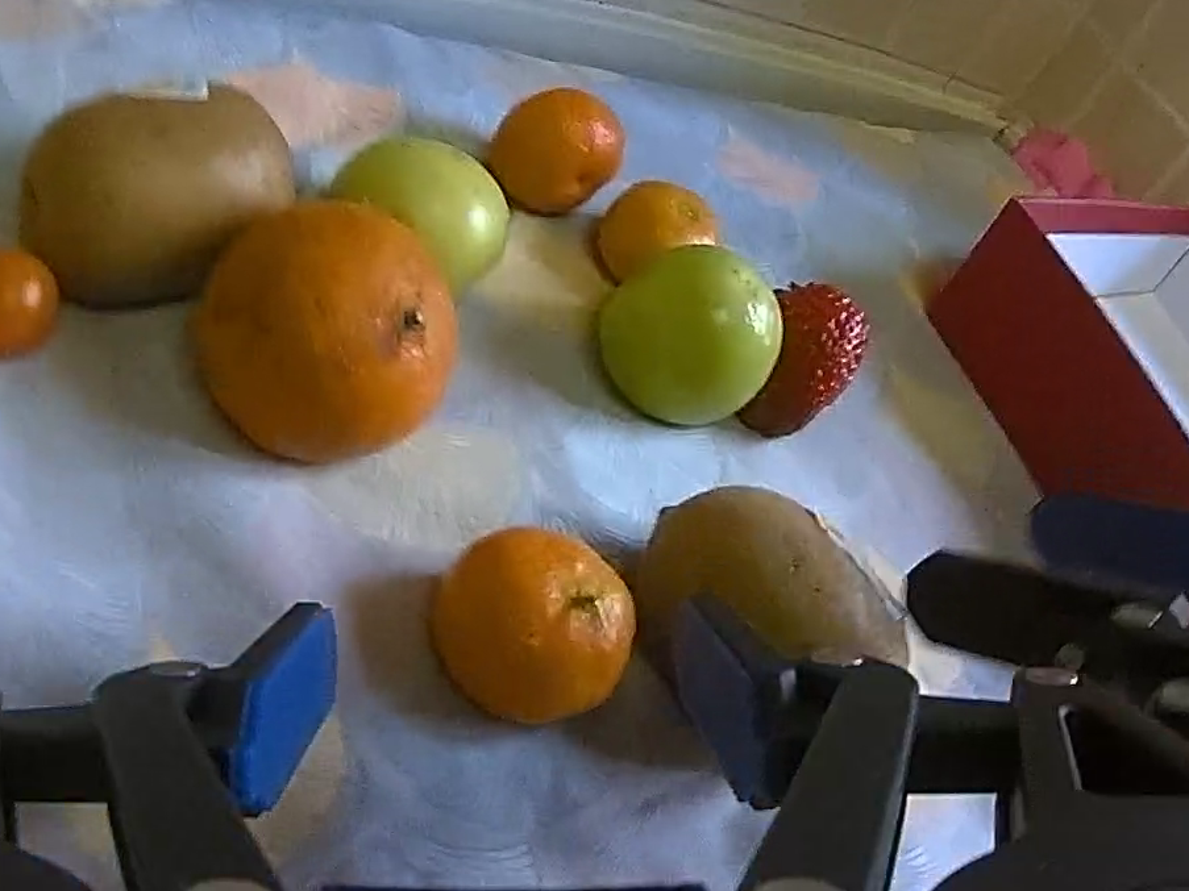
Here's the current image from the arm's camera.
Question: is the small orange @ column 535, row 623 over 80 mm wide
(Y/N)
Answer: N.

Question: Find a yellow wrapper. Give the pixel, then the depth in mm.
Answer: No yellow wrapper in this image.

